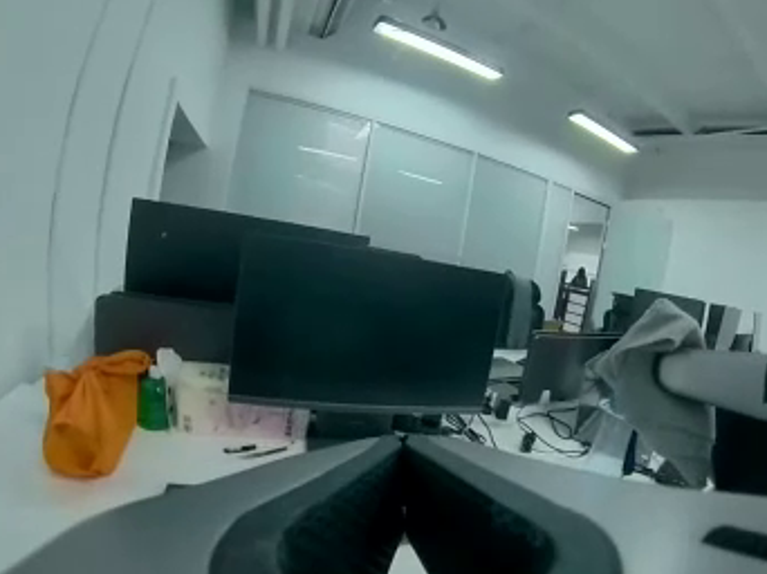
camera depth of the dark monitor at pixel column 335, row 330: 0.625m
the dark monitor at pixel column 335, row 330 measured length: 0.517m
the grey cloth at pixel column 673, row 424 depth estimate: 0.145m
the dark monitor at pixel column 335, row 330 measured width: 0.312m
